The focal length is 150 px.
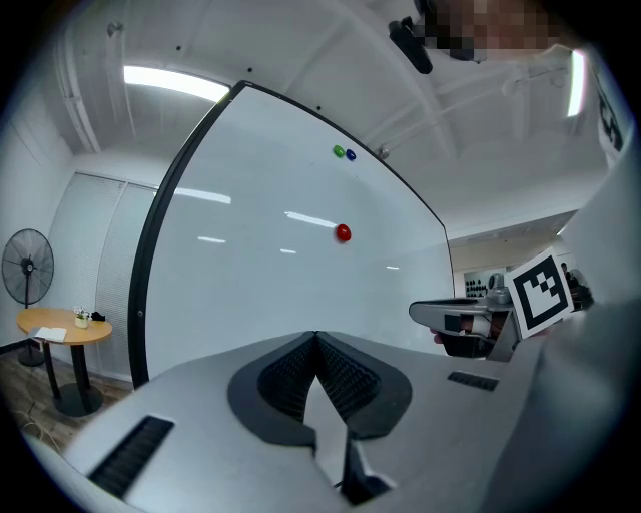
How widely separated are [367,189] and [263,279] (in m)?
0.300

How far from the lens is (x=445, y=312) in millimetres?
138

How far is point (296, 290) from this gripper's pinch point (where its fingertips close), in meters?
0.085

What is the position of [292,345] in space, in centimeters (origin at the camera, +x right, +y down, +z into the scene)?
(-1.6, 5.2, 8.0)

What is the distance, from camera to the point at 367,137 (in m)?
2.025

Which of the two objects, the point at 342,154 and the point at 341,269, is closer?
the point at 341,269

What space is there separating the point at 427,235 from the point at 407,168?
260.8 cm

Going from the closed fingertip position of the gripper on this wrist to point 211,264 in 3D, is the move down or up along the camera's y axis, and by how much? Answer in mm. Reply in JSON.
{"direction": "up", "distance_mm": 45}

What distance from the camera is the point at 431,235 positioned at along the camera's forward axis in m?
0.587

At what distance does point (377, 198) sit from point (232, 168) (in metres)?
0.315

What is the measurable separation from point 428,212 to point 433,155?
7.938 ft

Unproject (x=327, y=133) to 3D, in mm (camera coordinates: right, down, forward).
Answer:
(16, -288, 300)

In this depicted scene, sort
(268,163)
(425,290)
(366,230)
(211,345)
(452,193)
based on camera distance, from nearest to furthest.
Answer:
1. (211,345)
2. (268,163)
3. (366,230)
4. (425,290)
5. (452,193)

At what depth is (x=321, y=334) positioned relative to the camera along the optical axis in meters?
0.095

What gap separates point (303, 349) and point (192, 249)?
5.58 inches

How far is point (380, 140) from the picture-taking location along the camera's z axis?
1.985 m

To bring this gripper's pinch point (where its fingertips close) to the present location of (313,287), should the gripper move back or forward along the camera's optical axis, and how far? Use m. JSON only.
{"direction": "forward", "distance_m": 0.091}

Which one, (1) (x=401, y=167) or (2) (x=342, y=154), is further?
(1) (x=401, y=167)

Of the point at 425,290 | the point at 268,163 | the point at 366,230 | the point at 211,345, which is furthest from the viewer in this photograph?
the point at 425,290

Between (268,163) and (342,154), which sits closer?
(268,163)

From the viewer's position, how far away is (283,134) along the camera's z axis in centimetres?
22.5

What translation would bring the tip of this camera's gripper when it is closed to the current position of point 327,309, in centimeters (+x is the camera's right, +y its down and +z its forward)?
(0.1, 2.2, 9.5)

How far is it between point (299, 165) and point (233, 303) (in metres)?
0.225

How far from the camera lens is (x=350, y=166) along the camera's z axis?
0.314 meters

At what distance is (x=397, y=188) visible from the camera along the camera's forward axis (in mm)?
453

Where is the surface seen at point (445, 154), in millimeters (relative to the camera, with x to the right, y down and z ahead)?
(2129, -1724, 1854)

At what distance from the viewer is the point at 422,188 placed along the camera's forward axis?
2530 millimetres
